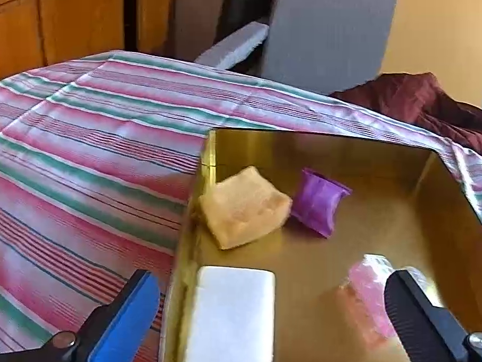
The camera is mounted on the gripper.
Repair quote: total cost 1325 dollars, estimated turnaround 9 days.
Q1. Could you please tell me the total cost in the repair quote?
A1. 1325 dollars

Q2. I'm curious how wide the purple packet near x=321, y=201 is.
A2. 45 millimeters

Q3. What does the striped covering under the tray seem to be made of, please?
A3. Woven fabric

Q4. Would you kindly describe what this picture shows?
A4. A gripper reaches over a gold-coloured tray holding a tan block, a small purple item, a white rectangular object and a pink and clear item, all on a striped cloth.

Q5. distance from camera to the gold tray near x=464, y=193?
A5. 308 millimeters

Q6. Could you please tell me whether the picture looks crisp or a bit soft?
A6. A bit soft and blurry

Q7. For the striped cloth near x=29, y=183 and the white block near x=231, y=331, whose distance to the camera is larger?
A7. the striped cloth

